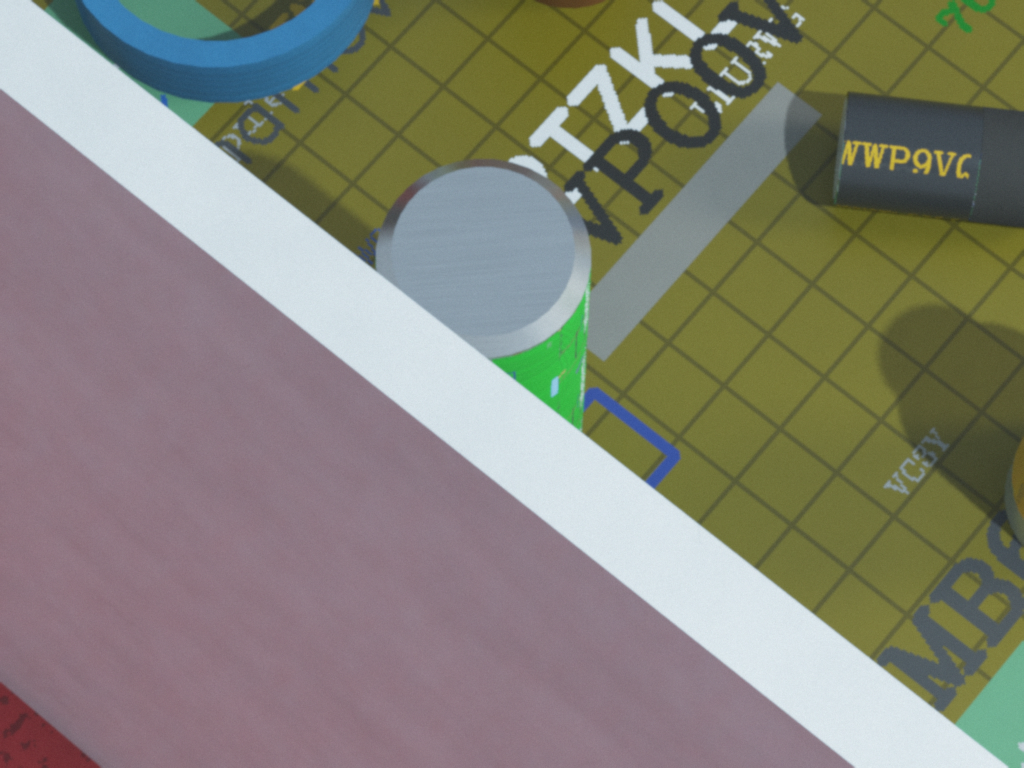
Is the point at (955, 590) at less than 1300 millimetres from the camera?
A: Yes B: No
A: Yes
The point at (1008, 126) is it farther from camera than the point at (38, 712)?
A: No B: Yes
A: No
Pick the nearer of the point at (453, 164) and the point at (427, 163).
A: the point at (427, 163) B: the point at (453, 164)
B: the point at (453, 164)
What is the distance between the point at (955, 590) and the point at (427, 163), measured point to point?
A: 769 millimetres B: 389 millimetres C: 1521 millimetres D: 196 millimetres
D: 196 millimetres
